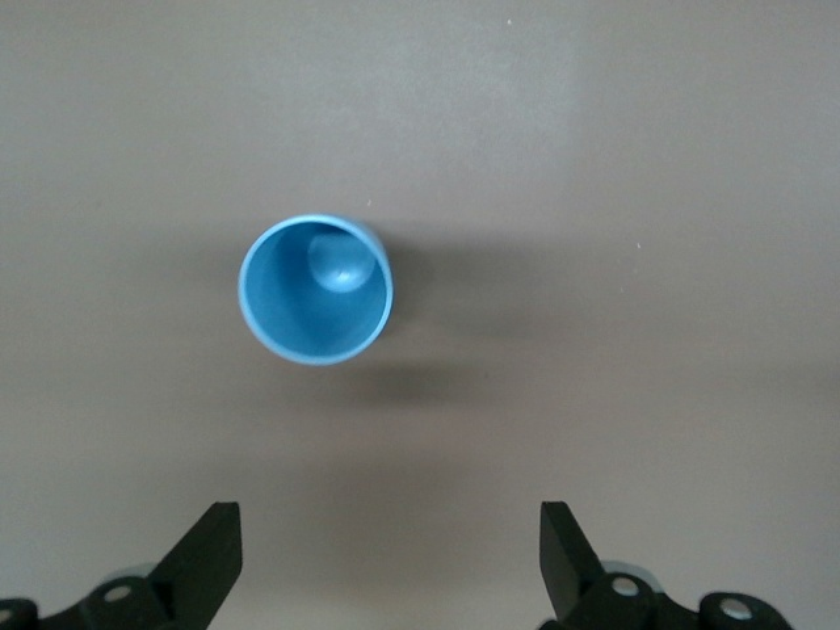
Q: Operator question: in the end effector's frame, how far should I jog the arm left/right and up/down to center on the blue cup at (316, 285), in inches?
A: 2.6 in to the left; 2.7 in up
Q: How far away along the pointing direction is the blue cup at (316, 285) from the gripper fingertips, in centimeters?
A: Around 20.9 cm
